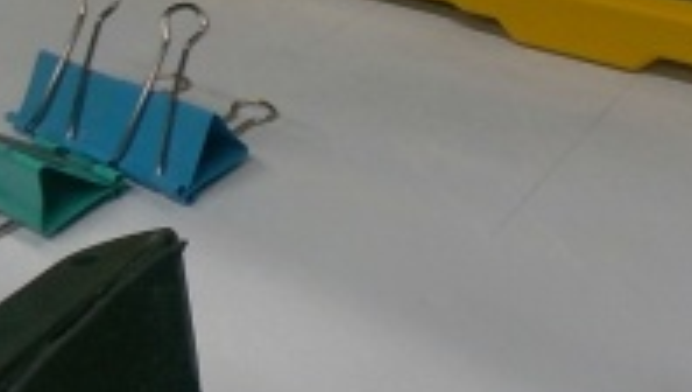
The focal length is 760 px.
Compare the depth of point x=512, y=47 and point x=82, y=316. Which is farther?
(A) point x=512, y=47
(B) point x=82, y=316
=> A
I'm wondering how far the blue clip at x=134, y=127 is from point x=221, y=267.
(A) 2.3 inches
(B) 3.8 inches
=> A
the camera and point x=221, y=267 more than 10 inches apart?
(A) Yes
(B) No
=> B
